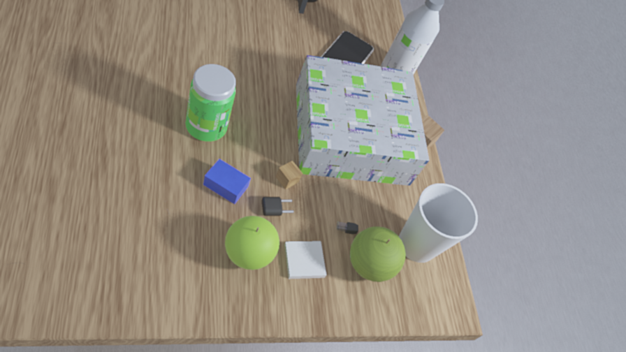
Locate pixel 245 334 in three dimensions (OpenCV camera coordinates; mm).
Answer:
(-90, 212, 766)

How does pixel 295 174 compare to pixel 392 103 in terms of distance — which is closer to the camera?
pixel 295 174

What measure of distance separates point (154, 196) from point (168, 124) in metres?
0.134

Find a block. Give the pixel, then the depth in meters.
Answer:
[226,181], 0.856 meters

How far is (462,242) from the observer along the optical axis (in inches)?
80.52

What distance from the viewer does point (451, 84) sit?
248.1 cm

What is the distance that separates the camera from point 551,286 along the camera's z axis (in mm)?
2042

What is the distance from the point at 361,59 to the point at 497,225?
1250 mm

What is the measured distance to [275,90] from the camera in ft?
3.322

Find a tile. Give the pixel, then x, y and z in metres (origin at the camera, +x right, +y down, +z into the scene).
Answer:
[304,260], at (-0.012, 0.123, 0.838)

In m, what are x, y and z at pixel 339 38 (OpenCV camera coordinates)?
(0.052, -0.267, 1.117)

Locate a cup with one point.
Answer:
[443,217]

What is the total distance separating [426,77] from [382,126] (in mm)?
1621

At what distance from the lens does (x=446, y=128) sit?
7.641ft

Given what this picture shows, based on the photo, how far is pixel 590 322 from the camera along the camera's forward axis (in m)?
2.004

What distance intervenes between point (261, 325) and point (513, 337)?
4.499 feet

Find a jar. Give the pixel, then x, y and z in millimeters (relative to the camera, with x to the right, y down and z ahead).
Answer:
(210, 102), at (-149, -107, 834)

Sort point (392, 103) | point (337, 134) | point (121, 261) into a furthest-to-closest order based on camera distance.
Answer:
point (392, 103)
point (337, 134)
point (121, 261)

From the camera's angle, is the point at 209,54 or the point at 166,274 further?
the point at 209,54

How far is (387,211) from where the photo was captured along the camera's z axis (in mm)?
936

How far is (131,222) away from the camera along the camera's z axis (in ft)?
2.654
